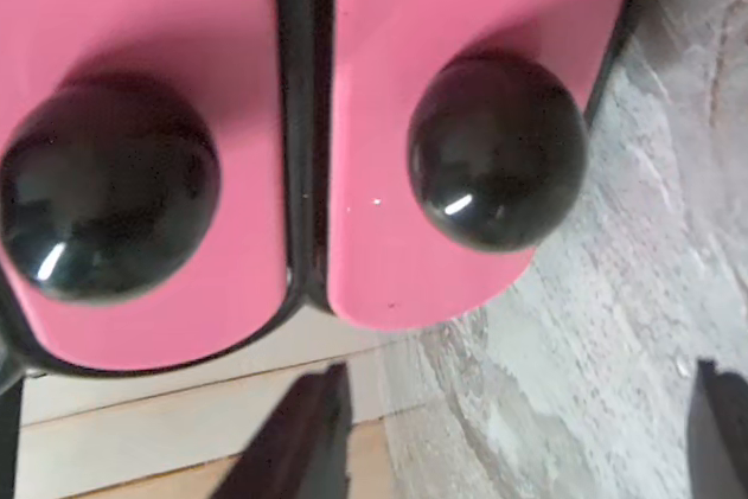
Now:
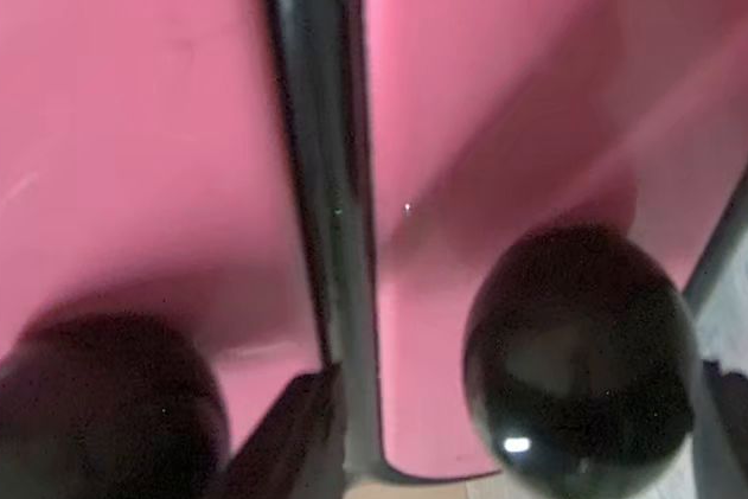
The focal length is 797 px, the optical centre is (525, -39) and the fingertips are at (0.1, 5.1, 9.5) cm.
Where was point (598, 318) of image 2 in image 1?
[513, 113]
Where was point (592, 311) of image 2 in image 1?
[508, 106]
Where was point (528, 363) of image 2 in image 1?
[457, 149]
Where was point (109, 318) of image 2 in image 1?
[133, 75]
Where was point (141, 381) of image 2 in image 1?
[161, 115]
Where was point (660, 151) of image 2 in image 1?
out of view
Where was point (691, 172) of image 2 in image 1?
[580, 11]
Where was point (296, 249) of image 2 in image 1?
[273, 22]
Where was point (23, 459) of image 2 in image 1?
[74, 159]
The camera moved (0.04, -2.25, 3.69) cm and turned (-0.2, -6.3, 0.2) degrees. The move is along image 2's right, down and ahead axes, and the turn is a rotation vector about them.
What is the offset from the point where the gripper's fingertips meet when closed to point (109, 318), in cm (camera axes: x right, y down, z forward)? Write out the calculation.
In image 1: (133, 75)
Lens distortion: small
Corrected for the turn = (133, 75) rotated by (0.2, 6.3, -0.2) degrees = (237, 68)
Parallax in y = 68 - 318 = -250 px
Pixels from centre = 68 - (-39) = 107 px
Depth = (focal length * move down - pixels from centre * move ahead) / parallax = (797 * (-2.25) - 107 * 3.69) / (-250) = (-1793.25 - 394.83) / (-250) = -2188.08 / (-250) = 8.8 cm
Right of the camera ~ -4.5 cm
Down from the camera ~ 3.7 cm
Offset = (right, down, depth) - fingertips = (-4.5, 3.7, 8.8) - (0.1, 5.1, 9.5) = (-4.6, -1.4, -0.7) cm
Between the fingers? maybe
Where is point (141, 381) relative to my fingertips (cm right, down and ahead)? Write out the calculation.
In image 1: (161, 115)
Lens distortion: small
Corrected for the turn = (161, 115) rotated by (0.2, 6.3, -0.2) degrees = (263, 107)
Parallax in y = 107 - 381 = -274 px
Pixels from centre = 107 - (-39) = 146 px
Depth = (focal length * move down - pixels from centre * move ahead) / parallax = (797 * (-2.25) - 146 * 3.69) / (-274) = (-1793.25 - 538.74) / (-274) = -2331.99 / (-274) = 8.5 cm
Right of the camera ~ -4.1 cm
Down from the camera ~ 4.2 cm
Offset = (right, down, depth) - fingertips = (-4.1, 4.2, 8.5) - (0.1, 5.1, 9.5) = (-4.2, -0.9, -1.0) cm
Between the fingers? maybe
